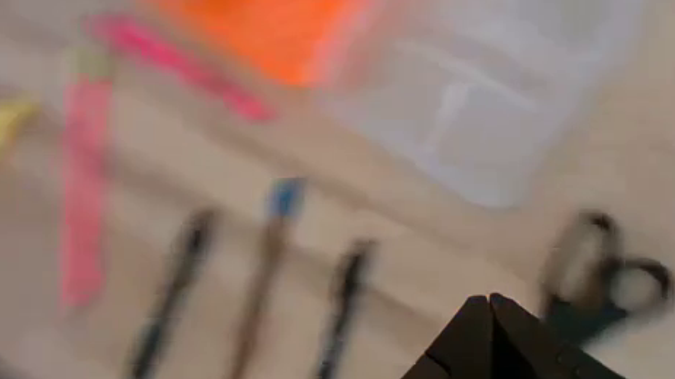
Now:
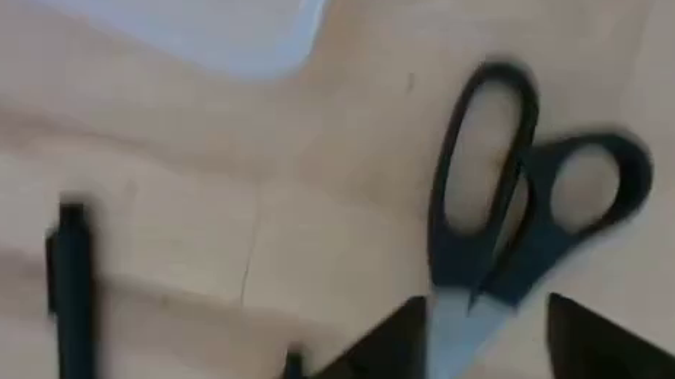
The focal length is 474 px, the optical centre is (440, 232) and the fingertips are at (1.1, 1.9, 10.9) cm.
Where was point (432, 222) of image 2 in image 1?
[548, 290]
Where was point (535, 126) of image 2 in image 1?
[619, 251]
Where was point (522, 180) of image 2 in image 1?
[600, 278]
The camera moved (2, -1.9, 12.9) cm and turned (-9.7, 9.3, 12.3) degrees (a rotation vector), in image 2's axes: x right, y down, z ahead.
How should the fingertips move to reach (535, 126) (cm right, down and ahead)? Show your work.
In image 1: (619, 251)
Lens distortion: small
Corrected for the turn = (619, 251) rotated by (9.7, -9.3, -12.3) degrees = (529, 142)
Parallax in y = 142 − 126 = 16 px
Pixels from centre = 142 − 232 = -90 px
Depth = (focal length × move down − pixels from centre × move ahead) / parallax = (474 × (-1.9) − (-90) × 12.9) / 16 = (-900.6 − (-1161)) / 16 = 260.4 / 16 = 16.3 cm
Right of the camera = (x − centre x) × depth / focal length = (535 − 440) × 16.3 / 474 = 3.3 cm
Down from the camera = (y − centre y) × depth / focal length = (126 − 232) × 16.3 / 474 = -3.6 cm
From the fingertips = (right, down, depth) − fingertips = (3.3, -3.6, 16.3) − (1.1, 1.9, 10.9) = (2.2, -5.5, 5.4) cm
If I closed now, would that point be between the fingertips? no
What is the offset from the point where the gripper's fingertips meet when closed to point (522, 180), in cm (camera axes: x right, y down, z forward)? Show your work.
In image 1: (600, 278)
Lens distortion: small
Corrected for the turn = (600, 278) rotated by (9.7, -9.3, -12.3) degrees = (516, 172)
Parallax in y = 172 − 180 = -8 px, too small to triangulate
Depth ≈ 15.8 cm
Right of the camera = (x − centre x) × depth / focal length = (522 − 440) × 15.8 / 474 = 2.7 cm
Down from the camera = (y − centre y) × depth / focal length = (180 − 232) × 15.8 / 474 = -1.7 cm
From the fingertips = (right, down, depth) − fingertips = (2.7, -1.7, 15.8) − (1.1, 1.9, 10.9) = (1.6, -3.6, 4.9) cm
If I closed now, would that point be between the fingertips? no
